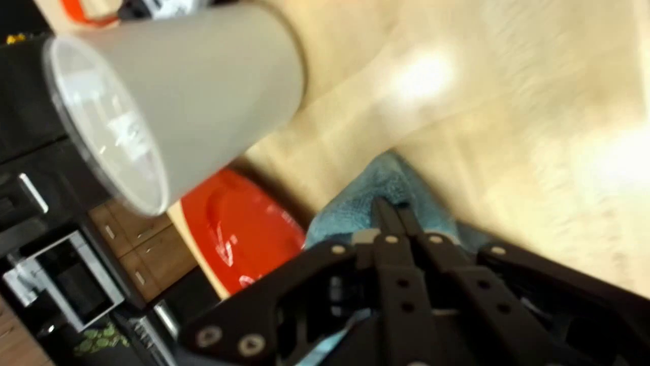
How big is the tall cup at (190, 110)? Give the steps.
Physical size ≈ 15.0 cm
Edge pixels: (68, 132), (303, 90)
Size in the image = √((303 − 68)² + (132 − 90)²) = 239 px
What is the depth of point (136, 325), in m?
2.56
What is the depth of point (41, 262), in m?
2.42
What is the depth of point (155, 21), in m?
0.20
